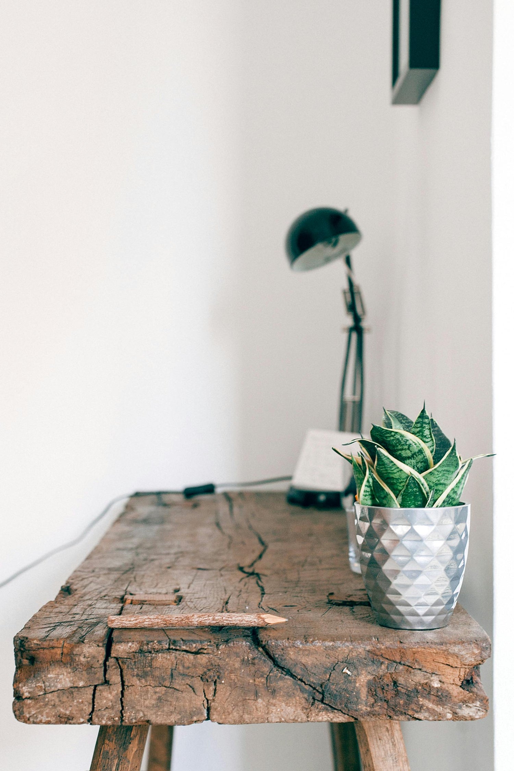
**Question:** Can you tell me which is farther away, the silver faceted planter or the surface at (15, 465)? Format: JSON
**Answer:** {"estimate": "surface at (15, 465)"}

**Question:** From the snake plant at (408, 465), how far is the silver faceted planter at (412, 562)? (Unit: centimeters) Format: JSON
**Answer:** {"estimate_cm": 9}

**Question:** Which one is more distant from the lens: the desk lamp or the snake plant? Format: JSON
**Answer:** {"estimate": "desk lamp"}

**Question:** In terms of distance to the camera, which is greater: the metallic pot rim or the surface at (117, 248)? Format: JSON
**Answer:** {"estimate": "surface at (117, 248)"}

